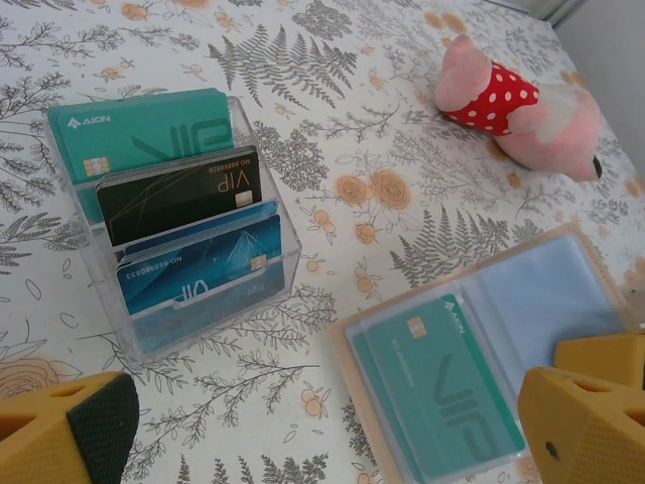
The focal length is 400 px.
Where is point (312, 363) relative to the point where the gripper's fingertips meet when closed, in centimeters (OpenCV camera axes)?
(-0.5, 4.3, 16.2)

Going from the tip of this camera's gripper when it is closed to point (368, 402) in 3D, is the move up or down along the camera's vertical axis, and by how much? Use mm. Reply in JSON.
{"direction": "down", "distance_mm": 59}

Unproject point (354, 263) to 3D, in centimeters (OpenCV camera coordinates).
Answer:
(2.7, 1.6, 30.2)

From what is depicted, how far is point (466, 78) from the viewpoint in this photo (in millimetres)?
369

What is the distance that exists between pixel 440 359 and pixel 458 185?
8.82 inches

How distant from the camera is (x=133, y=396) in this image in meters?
0.094

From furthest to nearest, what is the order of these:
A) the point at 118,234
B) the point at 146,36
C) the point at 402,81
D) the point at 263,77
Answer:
the point at 402,81 → the point at 263,77 → the point at 146,36 → the point at 118,234

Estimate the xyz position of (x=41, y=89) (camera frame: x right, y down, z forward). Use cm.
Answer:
(-18.0, -10.0, 25.6)

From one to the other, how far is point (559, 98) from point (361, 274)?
0.284 meters

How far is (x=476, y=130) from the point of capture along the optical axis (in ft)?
1.461

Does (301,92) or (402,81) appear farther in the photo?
(402,81)

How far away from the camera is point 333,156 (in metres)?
0.338

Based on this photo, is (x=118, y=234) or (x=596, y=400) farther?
(x=118, y=234)

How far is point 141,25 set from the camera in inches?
12.24

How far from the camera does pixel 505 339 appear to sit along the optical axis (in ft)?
0.692

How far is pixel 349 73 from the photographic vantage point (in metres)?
0.393

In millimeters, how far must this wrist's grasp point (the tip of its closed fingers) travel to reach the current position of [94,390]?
50

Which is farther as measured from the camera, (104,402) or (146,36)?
(146,36)

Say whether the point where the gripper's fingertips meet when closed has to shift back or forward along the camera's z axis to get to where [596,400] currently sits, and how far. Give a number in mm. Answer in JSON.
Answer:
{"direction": "back", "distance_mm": 21}

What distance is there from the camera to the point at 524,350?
208mm

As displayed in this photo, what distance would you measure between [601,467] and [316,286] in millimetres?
218

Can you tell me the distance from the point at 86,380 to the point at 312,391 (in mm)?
180

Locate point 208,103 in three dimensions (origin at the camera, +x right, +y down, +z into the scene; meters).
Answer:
(-0.062, -0.078, 0.222)

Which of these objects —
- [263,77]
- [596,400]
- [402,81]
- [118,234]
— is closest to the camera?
[596,400]

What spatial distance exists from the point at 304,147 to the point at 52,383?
0.234m

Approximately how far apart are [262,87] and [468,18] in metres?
0.386

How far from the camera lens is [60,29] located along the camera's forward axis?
28.0 cm
